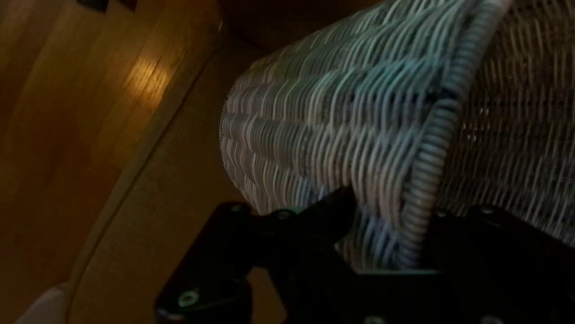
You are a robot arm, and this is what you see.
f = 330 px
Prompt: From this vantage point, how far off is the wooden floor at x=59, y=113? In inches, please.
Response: 34.0 in

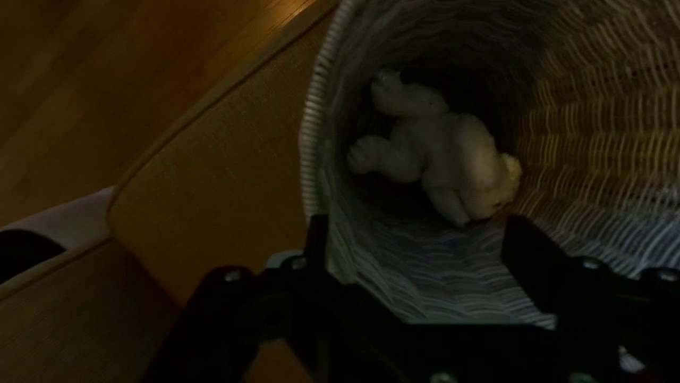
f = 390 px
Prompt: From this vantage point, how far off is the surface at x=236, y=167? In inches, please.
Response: 20.1 in

